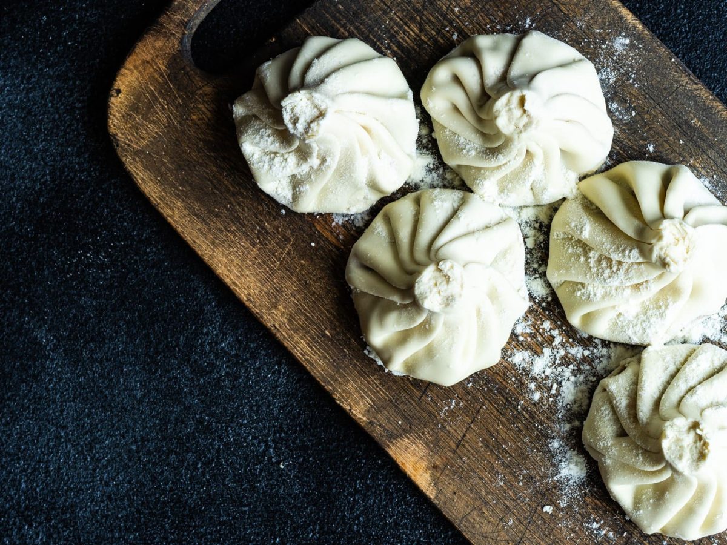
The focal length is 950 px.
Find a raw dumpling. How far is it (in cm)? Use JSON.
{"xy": [439, 283], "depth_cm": 34.2}
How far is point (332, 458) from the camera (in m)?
0.40
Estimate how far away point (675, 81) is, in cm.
37.3
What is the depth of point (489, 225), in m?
0.36
